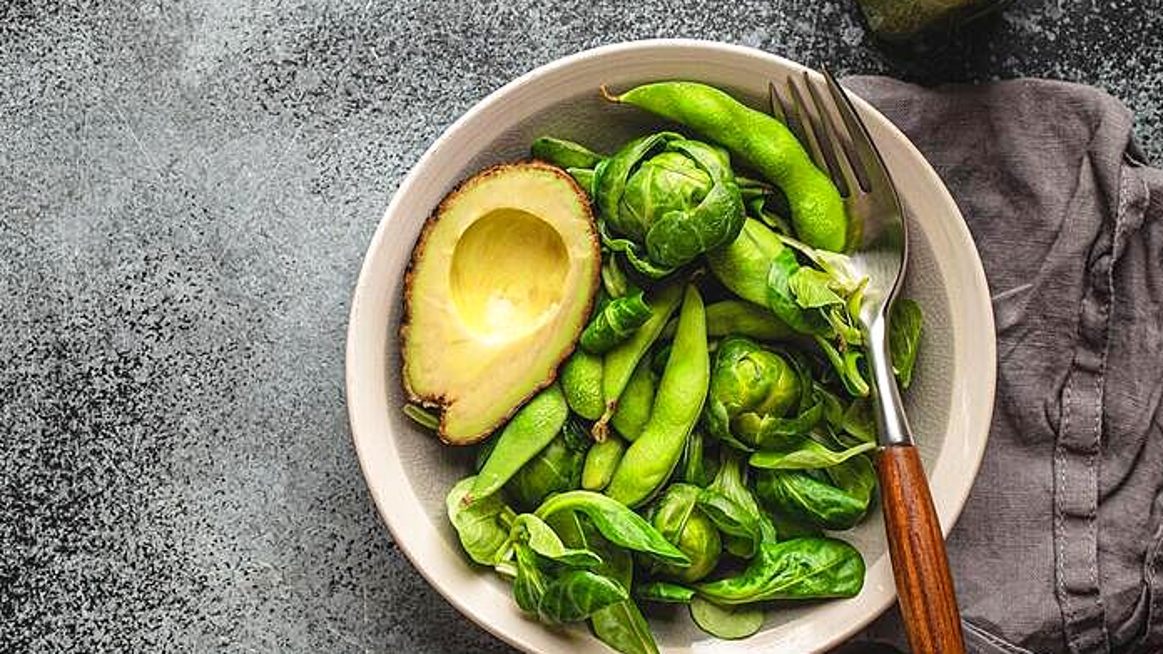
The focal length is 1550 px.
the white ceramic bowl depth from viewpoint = 49 cm
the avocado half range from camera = 48 cm
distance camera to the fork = 45 cm
